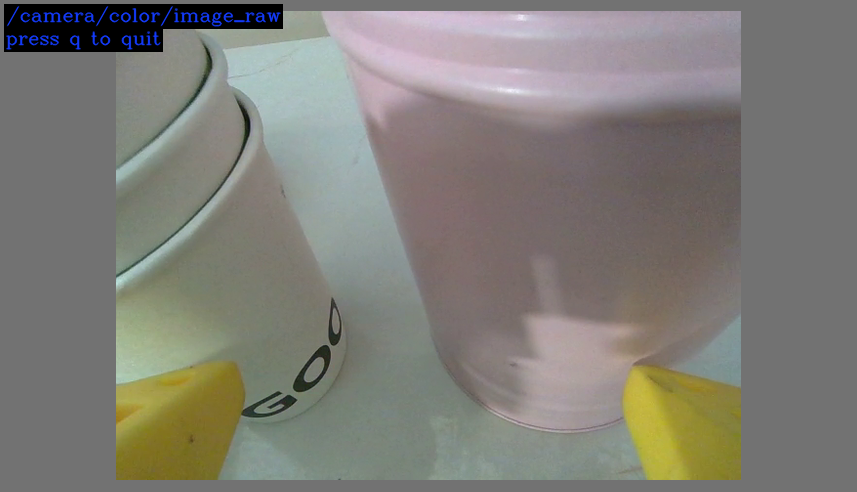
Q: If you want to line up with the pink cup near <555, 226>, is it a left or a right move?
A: right
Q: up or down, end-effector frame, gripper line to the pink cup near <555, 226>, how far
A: up: 5 centimeters
